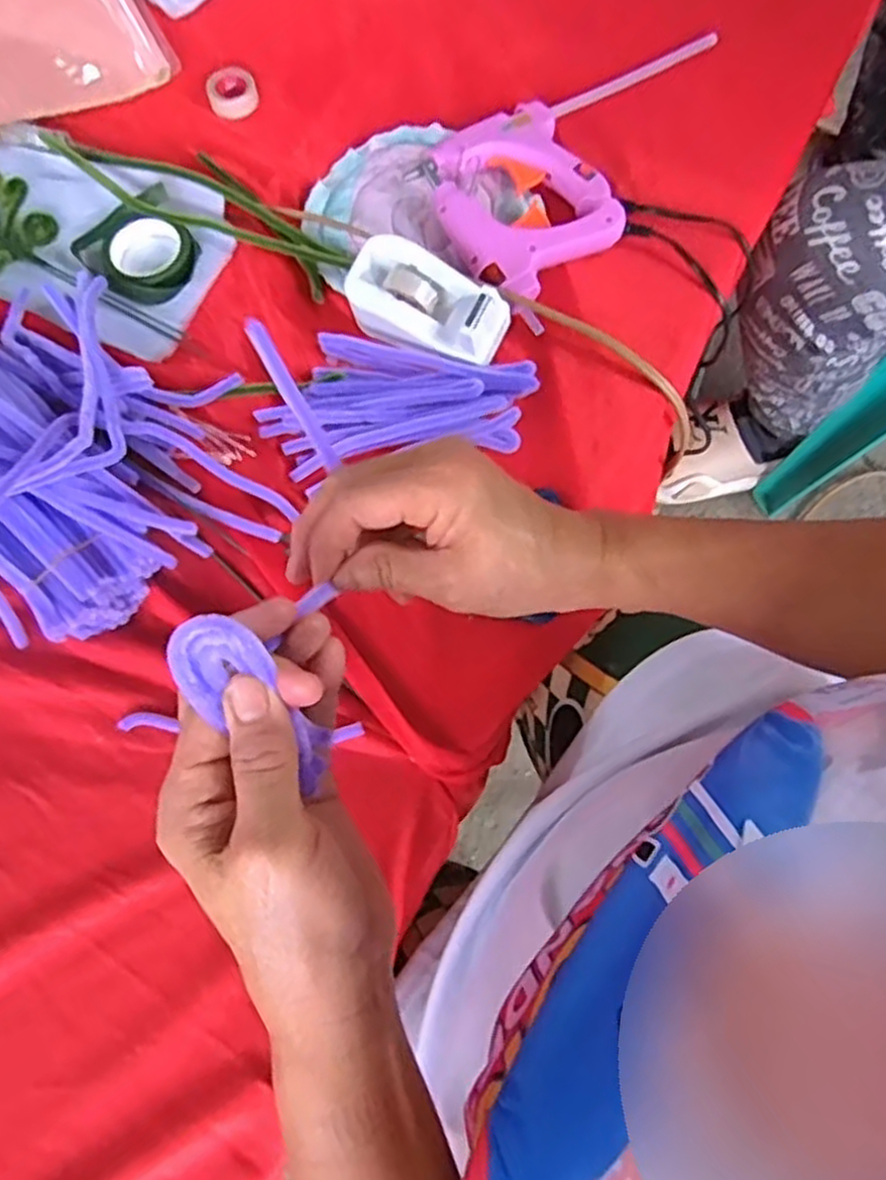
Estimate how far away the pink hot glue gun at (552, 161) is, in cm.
56.6
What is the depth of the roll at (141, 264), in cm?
52.5
